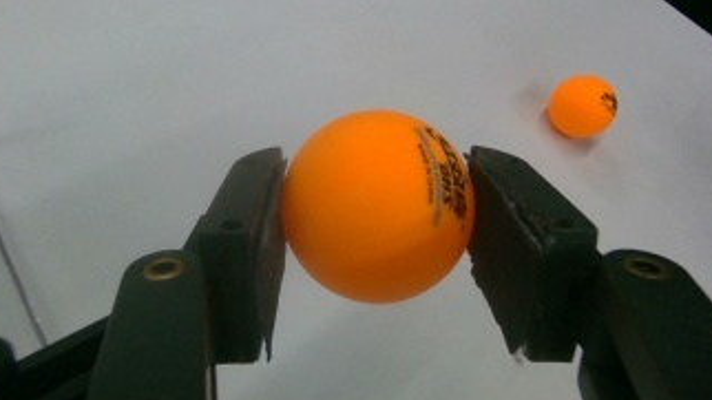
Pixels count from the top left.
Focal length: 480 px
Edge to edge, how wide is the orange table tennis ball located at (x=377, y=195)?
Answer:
3.3 cm
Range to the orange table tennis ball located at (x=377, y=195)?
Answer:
7.4 cm
